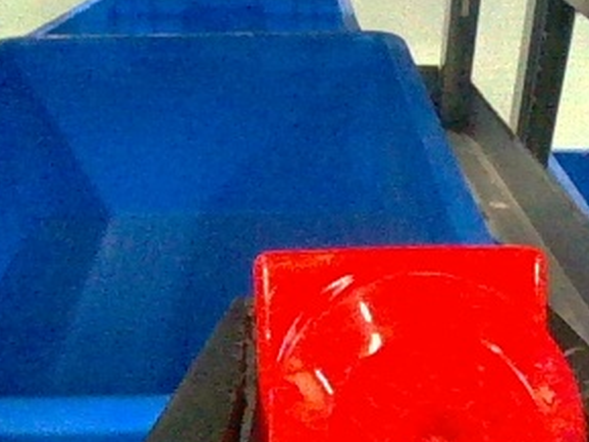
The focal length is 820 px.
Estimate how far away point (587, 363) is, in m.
0.078
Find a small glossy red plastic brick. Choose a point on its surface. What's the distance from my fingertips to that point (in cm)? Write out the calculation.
Where the fingertips would meet: at (378, 316), depth ≈ 10.1 cm
Small glossy red plastic brick: at (424, 420), depth ≈ 6.8 cm
Ahead = object depth − fingertip depth = 6.8 − 10.1 = -3.3 cm
Right of the fingertips ≈ 0.1 cm
Down from the fingertips ≈ 0.1 cm
Distance = √(ahead² + right² + down²) = √((-3.3)² + 0.1² + 0.1²) = 3.3 cm
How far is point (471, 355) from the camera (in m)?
0.070
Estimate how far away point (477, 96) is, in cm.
105.5
